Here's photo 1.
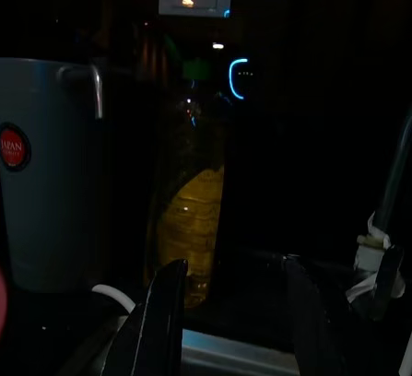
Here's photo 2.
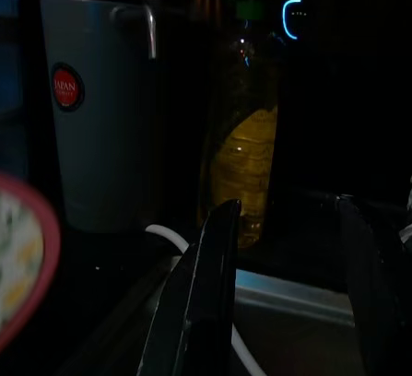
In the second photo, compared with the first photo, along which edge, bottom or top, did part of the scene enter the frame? Bottom
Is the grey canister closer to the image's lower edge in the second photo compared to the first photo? No
